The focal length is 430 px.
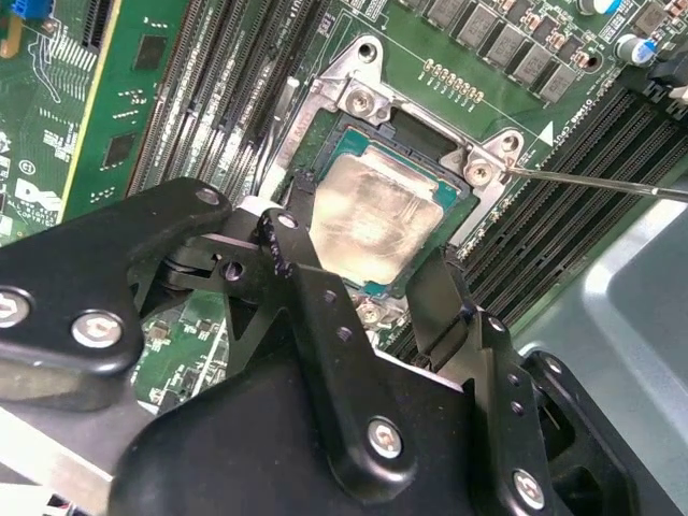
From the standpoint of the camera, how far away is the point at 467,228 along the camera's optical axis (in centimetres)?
15.7

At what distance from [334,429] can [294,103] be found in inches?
4.05

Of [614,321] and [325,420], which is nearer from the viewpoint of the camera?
[325,420]

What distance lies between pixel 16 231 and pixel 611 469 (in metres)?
0.197

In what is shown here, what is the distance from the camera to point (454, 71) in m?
0.129

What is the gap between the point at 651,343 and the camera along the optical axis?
0.457 ft

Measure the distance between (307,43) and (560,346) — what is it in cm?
14.5

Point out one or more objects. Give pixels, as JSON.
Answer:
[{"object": "thin locking lever", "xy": [604, 184]}]

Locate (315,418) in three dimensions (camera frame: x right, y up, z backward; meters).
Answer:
(-0.004, -0.025, -0.067)

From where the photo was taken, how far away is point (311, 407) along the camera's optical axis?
0.068 metres

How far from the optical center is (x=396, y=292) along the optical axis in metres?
0.173

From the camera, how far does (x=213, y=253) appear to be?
98 mm

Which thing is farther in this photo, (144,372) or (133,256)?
(144,372)

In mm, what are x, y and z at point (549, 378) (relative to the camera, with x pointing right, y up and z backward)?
(52, -31, -106)

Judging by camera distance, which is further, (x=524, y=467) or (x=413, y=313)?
(x=413, y=313)

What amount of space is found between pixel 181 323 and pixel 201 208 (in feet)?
0.328

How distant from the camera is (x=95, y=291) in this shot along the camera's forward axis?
64 mm

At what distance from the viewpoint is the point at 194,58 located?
0.408 ft
